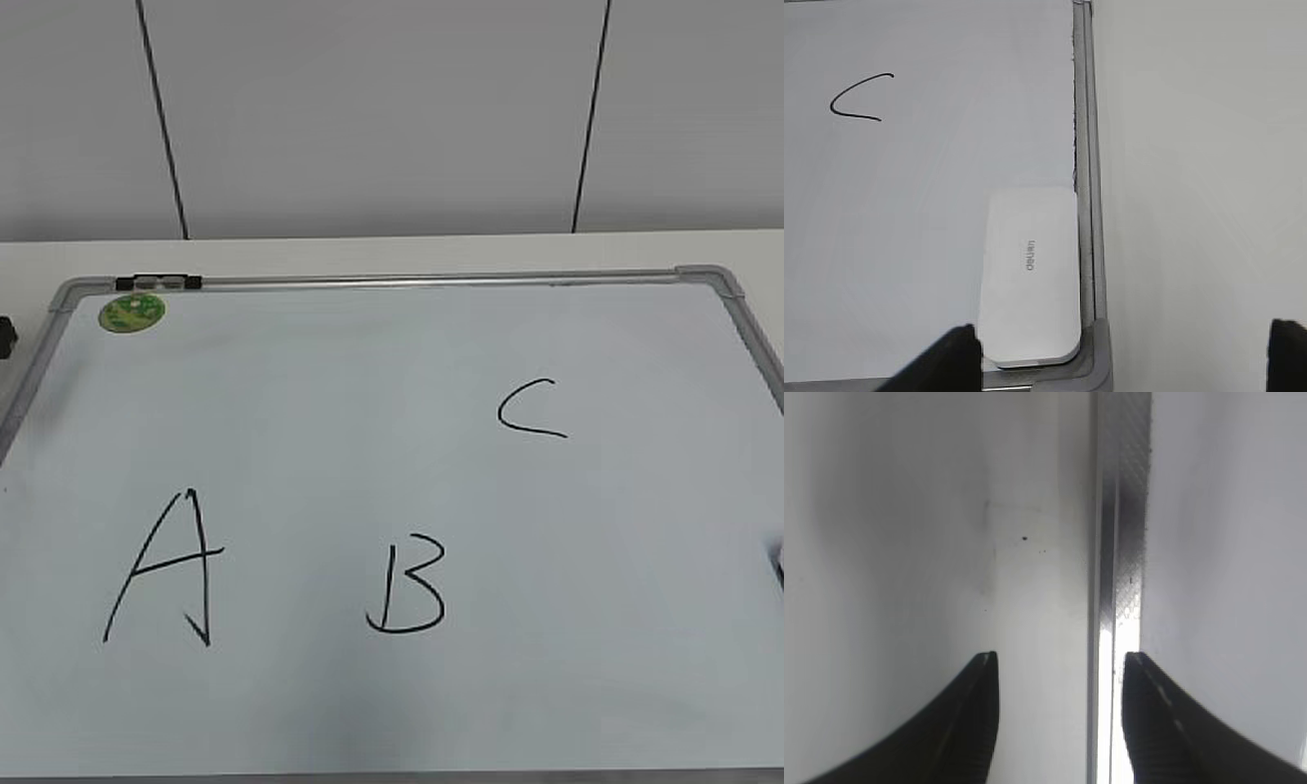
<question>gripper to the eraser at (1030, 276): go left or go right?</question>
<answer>For the eraser at (1030, 276), it's left.</answer>
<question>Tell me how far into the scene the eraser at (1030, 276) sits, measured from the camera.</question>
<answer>35.1 centimetres.</answer>
